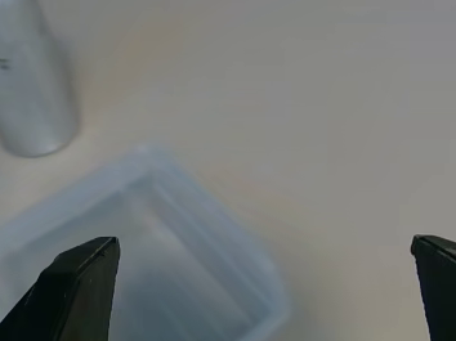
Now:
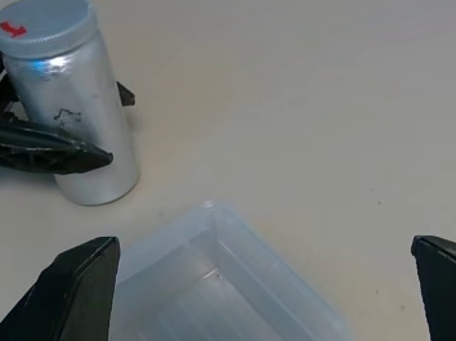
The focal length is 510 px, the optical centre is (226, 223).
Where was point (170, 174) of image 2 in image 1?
[112, 124]
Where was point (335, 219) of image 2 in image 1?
[275, 167]
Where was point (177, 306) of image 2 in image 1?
hidden
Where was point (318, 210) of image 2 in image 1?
[259, 158]
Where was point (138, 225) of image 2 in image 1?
[78, 176]
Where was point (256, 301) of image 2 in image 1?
[193, 248]
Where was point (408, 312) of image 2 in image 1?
[342, 255]
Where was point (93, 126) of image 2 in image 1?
[22, 74]
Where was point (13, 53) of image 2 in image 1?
out of view
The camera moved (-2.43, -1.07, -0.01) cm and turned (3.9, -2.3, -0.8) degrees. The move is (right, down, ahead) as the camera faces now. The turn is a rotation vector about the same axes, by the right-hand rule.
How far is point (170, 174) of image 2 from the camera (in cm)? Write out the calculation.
In image 1: (112, 124)
Lens distortion: small
Corrected for the turn = (112, 124) rotated by (-3.9, 2.3, 0.8) degrees = (136, 159)
Shift in x = 136 - 170 = -34 px
Pixels from centre = 136 - 226 = -90 px
Depth = (focal length * move right - pixels from centre * move ahead) / shift = (510 * (-2.43) - (-90) * (-0.01)) / (-34) = (-1239.3 - 0.9) / (-34) = -1240.2 / (-34) = 36.5 cm
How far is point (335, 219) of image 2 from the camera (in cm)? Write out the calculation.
In image 1: (275, 167)
Lens distortion: small
Corrected for the turn = (275, 167) rotated by (-3.9, 2.3, 0.8) degrees = (296, 203)
Shift in x = 296 - 335 = -39 px
Pixels from centre = 296 - 226 = 70 px
Depth = (focal length * move right - pixels from centre * move ahead) / shift = (510 * (-2.43) - 70 * (-0.01)) / (-39) = (-1239.3 - (-0.7)) / (-39) = -1238.6 / (-39) = 31.8 cm
